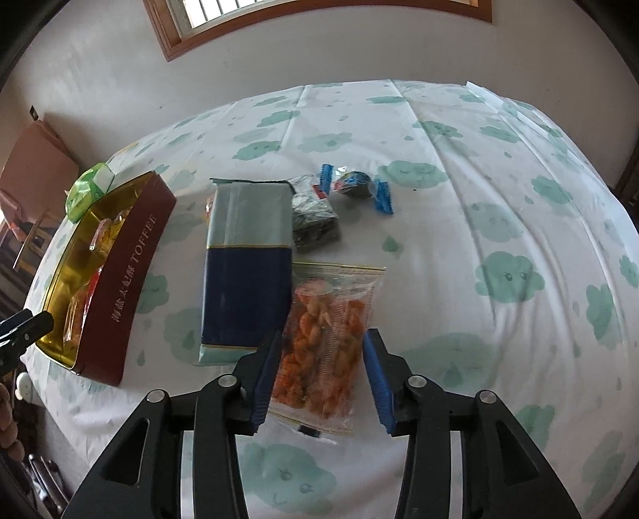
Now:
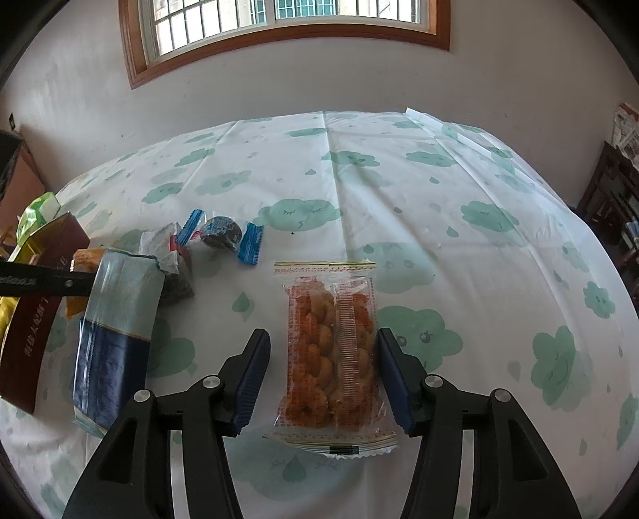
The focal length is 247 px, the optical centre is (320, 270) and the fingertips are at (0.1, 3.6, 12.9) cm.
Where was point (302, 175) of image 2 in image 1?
[403, 140]
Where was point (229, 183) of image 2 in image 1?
[333, 142]
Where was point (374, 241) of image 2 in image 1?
[478, 201]
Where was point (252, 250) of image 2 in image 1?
[386, 202]
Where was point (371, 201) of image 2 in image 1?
[467, 168]
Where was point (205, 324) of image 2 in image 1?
[360, 261]
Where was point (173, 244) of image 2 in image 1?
[320, 192]
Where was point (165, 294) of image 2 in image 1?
[319, 236]
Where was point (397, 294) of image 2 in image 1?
[502, 243]
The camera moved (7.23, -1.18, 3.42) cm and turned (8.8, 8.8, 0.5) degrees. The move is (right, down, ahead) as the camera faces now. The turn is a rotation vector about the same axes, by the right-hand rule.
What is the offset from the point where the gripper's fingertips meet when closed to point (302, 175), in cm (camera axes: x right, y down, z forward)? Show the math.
Match in image 1: (403, 140)
Lens distortion: too large to triangulate
Estimated depth: about 24.3 cm
Right of the camera: about -1.8 cm
Down from the camera: about -9.9 cm
From the fingertips = (right, down, depth) - fingertips = (-1.8, -9.9, 24.3) - (0.1, 3.6, 12.9) = (-1.9, -13.5, 11.4) cm
Would closing now pinch that exact spot? no
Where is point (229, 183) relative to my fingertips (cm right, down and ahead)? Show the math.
Match in image 1: (333, 142)
Lens distortion: too large to triangulate
Estimated depth: about 24.6 cm
Right of the camera: about -10.0 cm
Down from the camera: about -9.6 cm
From the fingertips = (right, down, depth) - fingertips = (-10.0, -9.6, 24.6) - (0.1, 3.6, 12.9) = (-10.1, -13.2, 11.7) cm
Would closing now pinch that exact spot? no
